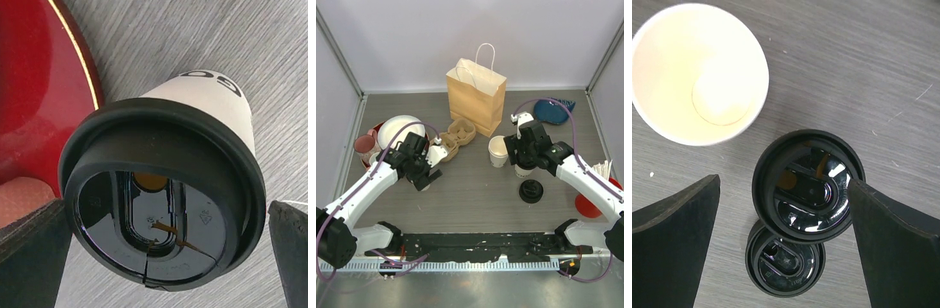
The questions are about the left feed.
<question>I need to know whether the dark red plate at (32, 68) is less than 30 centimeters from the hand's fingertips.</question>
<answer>yes</answer>
